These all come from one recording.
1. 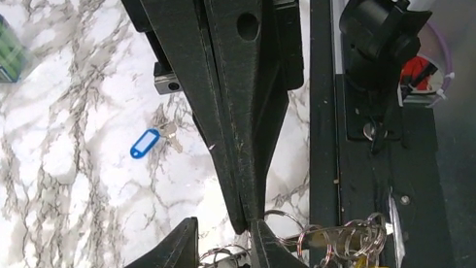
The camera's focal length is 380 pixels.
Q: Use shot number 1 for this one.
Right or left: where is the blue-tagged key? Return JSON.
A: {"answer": "left"}
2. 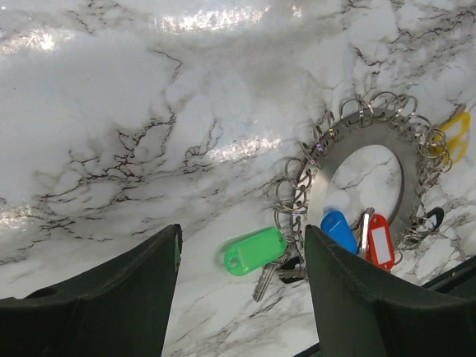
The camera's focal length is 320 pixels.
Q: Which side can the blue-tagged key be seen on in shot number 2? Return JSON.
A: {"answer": "right"}
